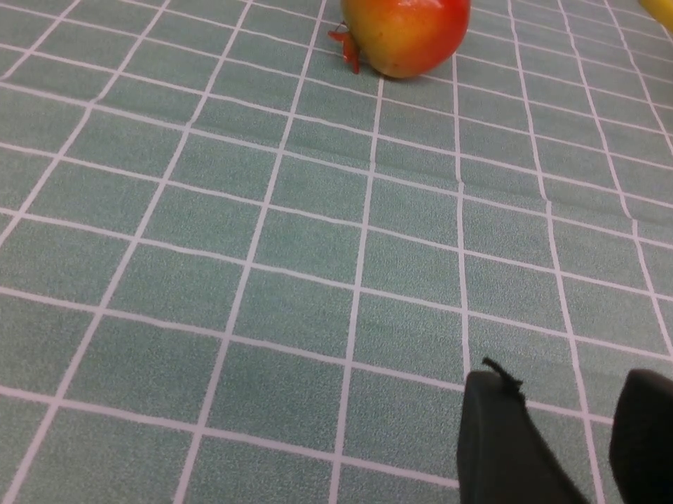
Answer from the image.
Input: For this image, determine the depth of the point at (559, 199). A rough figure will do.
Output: The point at (559, 199) is at a depth of 0.35 m.
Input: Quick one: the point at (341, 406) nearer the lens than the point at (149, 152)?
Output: Yes
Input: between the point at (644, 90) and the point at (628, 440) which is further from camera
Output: Of the point at (644, 90) and the point at (628, 440), the more remote from the camera is the point at (644, 90).
